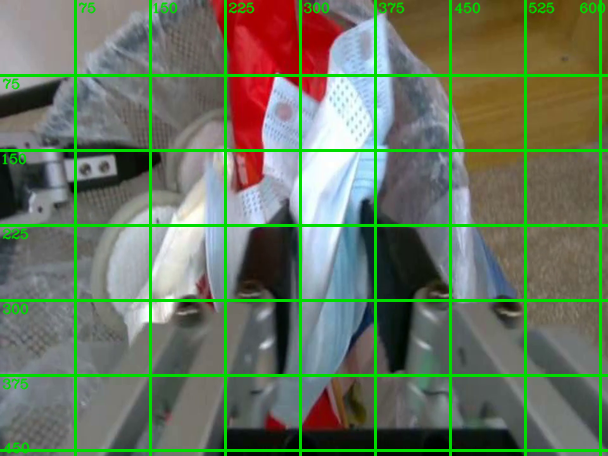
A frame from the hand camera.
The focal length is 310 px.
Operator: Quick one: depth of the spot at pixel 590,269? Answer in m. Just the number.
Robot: 0.432
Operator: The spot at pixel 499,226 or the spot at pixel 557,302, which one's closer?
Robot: spot at pixel 557,302
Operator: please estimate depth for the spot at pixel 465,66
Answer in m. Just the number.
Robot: 0.560
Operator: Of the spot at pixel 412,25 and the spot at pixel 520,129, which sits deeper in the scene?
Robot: spot at pixel 412,25
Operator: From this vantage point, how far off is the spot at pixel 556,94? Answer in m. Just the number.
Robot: 0.494
